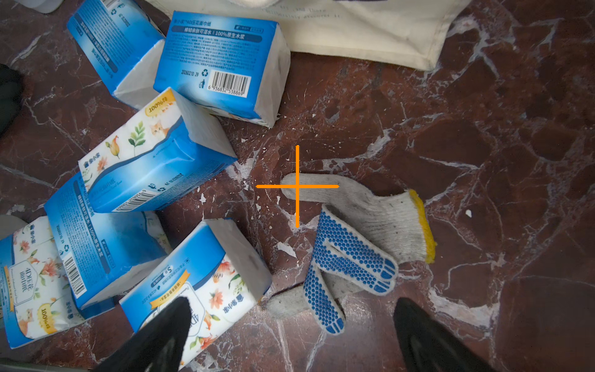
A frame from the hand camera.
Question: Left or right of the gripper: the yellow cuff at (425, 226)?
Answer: Right

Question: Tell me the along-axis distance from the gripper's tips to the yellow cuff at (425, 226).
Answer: 0.119 m

